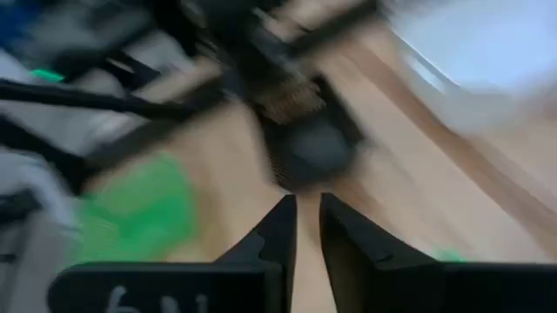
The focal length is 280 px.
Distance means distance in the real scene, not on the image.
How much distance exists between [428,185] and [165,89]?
514 millimetres

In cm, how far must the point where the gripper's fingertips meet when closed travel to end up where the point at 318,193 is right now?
23.9

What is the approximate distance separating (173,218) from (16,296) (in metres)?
1.38

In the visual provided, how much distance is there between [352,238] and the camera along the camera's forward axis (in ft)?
0.23

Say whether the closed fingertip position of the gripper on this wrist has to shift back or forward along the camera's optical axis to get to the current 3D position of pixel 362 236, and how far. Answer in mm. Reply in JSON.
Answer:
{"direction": "back", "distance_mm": 39}

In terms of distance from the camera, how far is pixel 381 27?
1.593ft

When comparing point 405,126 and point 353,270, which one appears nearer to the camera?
point 353,270

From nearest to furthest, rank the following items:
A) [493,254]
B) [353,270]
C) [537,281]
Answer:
[537,281], [353,270], [493,254]

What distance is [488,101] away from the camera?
0.986ft

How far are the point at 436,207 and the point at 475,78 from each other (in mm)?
187

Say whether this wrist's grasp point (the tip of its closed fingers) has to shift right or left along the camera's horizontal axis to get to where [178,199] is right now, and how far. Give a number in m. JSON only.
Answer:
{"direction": "left", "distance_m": 0.159}

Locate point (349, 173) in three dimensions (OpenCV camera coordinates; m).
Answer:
(0.086, 0.019, 0.344)

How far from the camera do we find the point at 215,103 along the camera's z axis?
0.50m

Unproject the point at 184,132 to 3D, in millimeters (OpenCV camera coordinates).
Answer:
(-171, -46, 511)

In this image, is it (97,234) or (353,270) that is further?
(97,234)

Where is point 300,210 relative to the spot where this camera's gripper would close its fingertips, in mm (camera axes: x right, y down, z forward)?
(15, 45, 230)

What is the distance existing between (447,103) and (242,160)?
0.891ft

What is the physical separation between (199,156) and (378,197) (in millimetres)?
283

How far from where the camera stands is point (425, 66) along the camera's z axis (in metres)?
0.31

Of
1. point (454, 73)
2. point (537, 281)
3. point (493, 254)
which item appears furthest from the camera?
point (454, 73)

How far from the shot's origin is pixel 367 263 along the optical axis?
0.199 feet

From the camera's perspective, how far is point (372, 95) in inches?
15.90

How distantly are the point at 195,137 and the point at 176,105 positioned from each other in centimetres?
6.3

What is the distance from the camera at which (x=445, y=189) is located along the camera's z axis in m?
0.29

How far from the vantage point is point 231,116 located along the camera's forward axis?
490 mm

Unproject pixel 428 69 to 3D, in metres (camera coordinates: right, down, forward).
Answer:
(0.163, -0.096, 0.304)

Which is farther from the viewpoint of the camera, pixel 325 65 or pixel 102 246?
pixel 325 65
